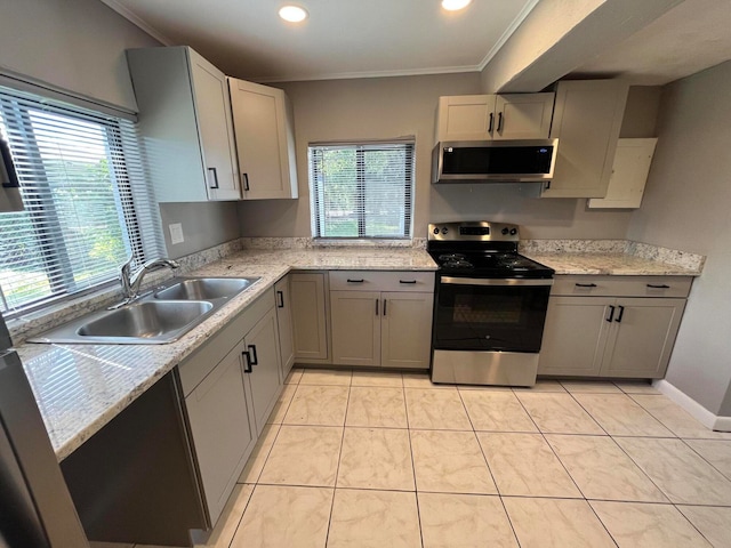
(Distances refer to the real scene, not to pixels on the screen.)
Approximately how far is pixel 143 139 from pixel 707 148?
3.53 metres

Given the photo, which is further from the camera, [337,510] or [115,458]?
[337,510]

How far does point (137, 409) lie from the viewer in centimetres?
108

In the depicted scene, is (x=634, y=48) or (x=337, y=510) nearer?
(x=337, y=510)

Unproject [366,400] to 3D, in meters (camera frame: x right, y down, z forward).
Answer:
(0.00, 0.91, 2.18)

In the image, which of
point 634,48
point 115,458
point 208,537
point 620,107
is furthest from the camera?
point 620,107

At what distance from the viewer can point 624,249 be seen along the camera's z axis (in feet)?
8.57

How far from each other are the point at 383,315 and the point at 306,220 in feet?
3.88

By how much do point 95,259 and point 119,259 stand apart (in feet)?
0.47

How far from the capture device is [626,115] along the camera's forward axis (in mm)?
2387

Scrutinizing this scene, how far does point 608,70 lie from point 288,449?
3.25 meters

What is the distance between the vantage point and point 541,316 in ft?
7.11

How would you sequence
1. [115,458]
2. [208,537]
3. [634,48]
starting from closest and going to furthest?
[115,458], [208,537], [634,48]

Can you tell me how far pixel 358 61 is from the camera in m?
2.26

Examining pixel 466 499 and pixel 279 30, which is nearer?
pixel 466 499

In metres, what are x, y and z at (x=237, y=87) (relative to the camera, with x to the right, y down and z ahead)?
(-0.87, -1.27, 2.03)

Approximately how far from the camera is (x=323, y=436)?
1.85m

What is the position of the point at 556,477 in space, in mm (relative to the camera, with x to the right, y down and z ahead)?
(1011, 1077, 1586)

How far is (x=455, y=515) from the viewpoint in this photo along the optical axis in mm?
1408

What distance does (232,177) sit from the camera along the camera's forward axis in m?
2.06

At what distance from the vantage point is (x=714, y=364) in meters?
1.89

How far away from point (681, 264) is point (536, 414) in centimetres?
148

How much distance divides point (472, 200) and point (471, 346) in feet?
4.11
